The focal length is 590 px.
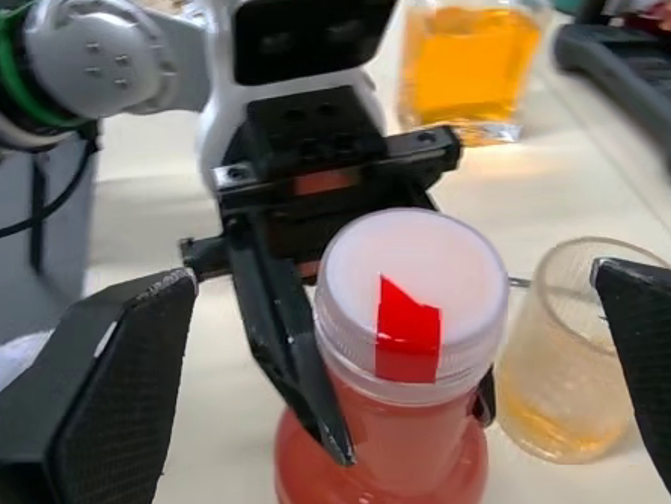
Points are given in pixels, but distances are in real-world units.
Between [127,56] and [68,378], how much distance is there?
22.5cm

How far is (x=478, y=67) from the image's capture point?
0.410 metres

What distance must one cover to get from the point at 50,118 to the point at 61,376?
0.248 m

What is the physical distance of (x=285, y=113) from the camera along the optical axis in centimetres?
17.2

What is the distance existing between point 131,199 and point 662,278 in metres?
0.365

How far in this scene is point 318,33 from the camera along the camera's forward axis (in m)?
0.145

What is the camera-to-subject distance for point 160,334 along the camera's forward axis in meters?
0.085

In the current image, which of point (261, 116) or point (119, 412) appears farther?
point (261, 116)

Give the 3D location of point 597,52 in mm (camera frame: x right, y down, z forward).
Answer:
(225, -171, 498)

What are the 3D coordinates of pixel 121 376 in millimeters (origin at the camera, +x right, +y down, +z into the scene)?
(-26, 15, 70)

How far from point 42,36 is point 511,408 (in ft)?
0.897

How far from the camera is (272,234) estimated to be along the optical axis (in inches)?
6.57

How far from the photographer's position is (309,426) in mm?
137

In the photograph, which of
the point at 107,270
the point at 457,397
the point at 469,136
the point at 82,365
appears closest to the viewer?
the point at 82,365

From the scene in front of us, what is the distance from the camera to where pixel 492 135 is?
45.4cm

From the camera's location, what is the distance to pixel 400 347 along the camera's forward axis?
0.316ft

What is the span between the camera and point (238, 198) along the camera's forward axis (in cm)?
16.3

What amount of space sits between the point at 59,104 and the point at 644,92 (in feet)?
1.384

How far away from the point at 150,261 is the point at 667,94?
1.376 ft

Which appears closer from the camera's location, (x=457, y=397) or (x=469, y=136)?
(x=457, y=397)

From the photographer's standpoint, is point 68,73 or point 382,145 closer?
point 382,145

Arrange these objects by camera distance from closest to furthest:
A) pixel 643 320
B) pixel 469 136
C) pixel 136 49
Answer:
pixel 643 320
pixel 136 49
pixel 469 136

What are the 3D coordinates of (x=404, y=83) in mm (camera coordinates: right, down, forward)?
(51, -125, 435)
